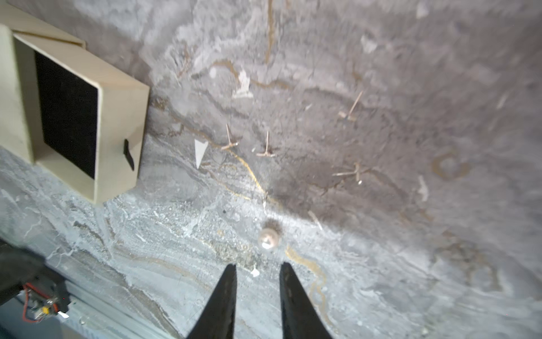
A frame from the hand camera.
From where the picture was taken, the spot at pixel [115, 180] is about 0.13 m away.
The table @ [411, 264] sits 0.11 m from the camera.
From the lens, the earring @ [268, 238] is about 0.13 m away.
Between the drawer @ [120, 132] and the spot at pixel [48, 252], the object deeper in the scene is the spot at pixel [48, 252].
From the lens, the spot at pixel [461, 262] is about 0.10 m away.
